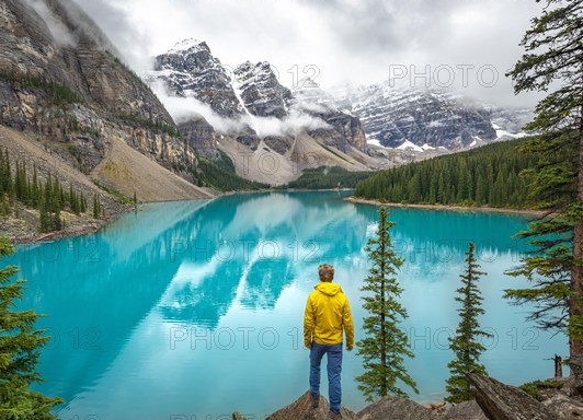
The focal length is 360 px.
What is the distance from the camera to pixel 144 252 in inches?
2214

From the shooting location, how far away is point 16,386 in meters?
6.89

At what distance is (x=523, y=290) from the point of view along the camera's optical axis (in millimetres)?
11842

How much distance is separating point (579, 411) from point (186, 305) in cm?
3051

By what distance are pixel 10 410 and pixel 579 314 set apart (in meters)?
14.3

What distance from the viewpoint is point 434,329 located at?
88.0 ft

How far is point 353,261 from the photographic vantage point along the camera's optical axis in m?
49.8

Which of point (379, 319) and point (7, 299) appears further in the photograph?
point (379, 319)

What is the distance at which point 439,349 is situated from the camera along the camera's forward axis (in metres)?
23.8

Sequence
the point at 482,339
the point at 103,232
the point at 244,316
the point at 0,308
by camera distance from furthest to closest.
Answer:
1. the point at 103,232
2. the point at 244,316
3. the point at 482,339
4. the point at 0,308

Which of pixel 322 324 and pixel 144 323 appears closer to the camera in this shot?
pixel 322 324

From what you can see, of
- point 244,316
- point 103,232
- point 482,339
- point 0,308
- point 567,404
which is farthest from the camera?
point 103,232

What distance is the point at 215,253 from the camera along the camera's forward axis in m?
58.7

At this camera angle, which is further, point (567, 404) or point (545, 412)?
point (567, 404)

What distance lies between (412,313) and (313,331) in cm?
2463

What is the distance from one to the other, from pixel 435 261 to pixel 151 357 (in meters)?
38.5

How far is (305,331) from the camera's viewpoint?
7.77 m

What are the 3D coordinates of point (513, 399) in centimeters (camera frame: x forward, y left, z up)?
(777, -463, -399)

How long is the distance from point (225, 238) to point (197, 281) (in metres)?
29.2

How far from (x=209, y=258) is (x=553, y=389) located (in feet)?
157

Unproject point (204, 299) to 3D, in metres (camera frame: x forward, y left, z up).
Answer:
(36.03, 8.79, -8.99)

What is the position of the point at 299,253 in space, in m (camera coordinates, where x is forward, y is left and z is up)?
(57.84, -1.23, -6.94)

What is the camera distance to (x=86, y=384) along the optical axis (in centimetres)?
1885
